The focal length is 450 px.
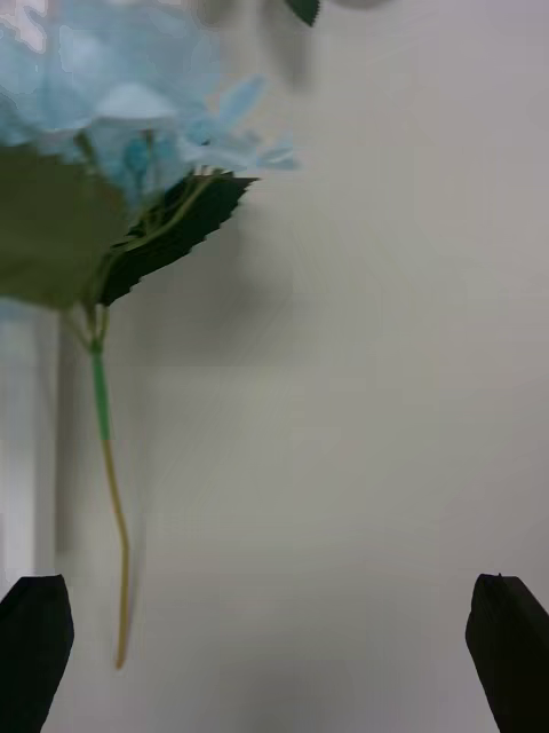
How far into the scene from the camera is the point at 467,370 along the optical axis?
29.1 cm

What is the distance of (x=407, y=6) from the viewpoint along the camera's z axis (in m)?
0.277

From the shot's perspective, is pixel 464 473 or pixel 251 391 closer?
pixel 251 391

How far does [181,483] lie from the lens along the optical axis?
24.7 centimetres

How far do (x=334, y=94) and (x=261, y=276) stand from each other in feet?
0.393

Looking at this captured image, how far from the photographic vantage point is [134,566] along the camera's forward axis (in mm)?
241

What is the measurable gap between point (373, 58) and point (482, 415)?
0.769 ft

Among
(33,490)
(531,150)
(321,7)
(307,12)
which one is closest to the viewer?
(33,490)

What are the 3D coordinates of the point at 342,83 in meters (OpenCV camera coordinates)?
(0.042, -0.170, 0.267)

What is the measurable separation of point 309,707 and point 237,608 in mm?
80

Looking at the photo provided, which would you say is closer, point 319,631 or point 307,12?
point 307,12

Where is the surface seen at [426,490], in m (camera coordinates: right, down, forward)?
(0.098, 0.079, 0.285)

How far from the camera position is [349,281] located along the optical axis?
270 millimetres

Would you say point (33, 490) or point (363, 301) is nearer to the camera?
point (33, 490)

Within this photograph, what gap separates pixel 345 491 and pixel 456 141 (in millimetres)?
234

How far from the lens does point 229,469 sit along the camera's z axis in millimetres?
253

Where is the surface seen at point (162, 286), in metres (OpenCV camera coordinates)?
(-0.059, -0.043, 0.242)

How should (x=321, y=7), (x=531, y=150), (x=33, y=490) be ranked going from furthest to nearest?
1. (x=531, y=150)
2. (x=321, y=7)
3. (x=33, y=490)

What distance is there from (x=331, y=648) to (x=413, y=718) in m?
0.080

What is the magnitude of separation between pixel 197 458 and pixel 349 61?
0.252m

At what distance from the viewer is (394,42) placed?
0.902 ft

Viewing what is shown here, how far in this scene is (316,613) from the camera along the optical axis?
268 mm

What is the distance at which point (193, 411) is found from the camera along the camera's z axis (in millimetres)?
248
